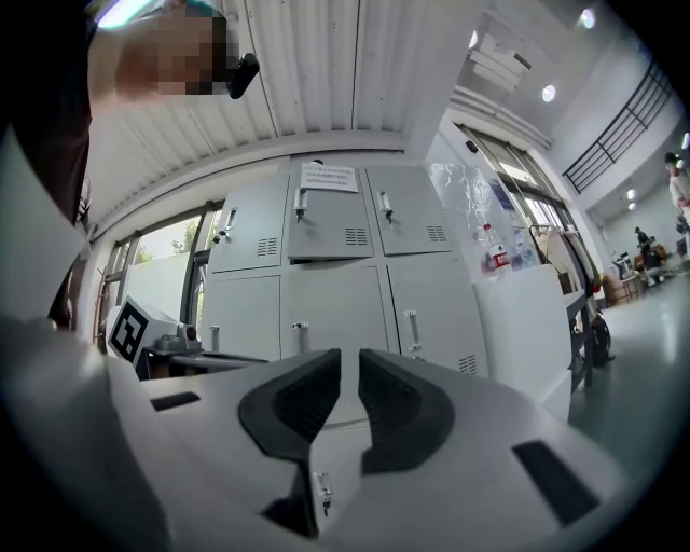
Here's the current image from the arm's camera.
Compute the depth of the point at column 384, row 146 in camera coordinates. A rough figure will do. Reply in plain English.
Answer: The range from the camera to the point at column 384, row 146 is 1.33 m.
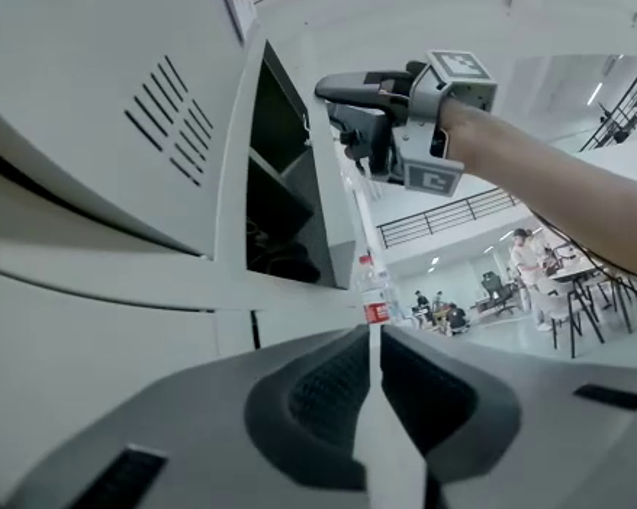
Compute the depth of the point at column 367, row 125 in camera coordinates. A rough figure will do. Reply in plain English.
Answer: The range from the camera to the point at column 367, row 125 is 0.22 m.
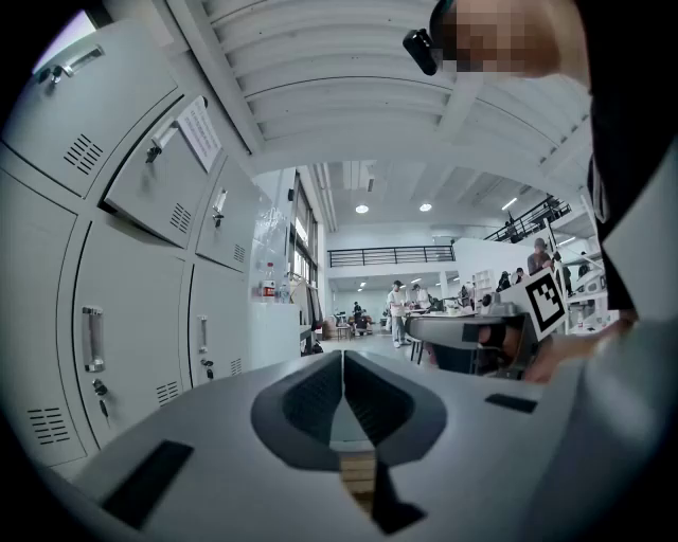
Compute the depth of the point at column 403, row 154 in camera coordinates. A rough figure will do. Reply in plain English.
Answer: The range from the camera to the point at column 403, row 154 is 1.32 m.
